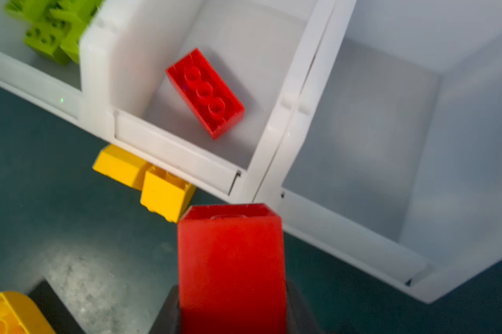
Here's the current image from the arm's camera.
[request] Suppose the image is mirrored top-to-bottom; is the red lego at (218, 109) then positioned lower in it than the yellow brick at (118, 165)?
[reply] yes
[request] Within the frame, could more equal-width items be lined up side by side to the left of the yellow brick at (118, 165) than to its right?
[reply] no
[request] If the photo were a map with north at the top, would the red lego at (218, 109) be south of the yellow brick at (118, 165)?
[reply] no
[request] Would denying that the red lego at (218, 109) is to the left of the yellow brick at (118, 165) be a mistake?
[reply] no
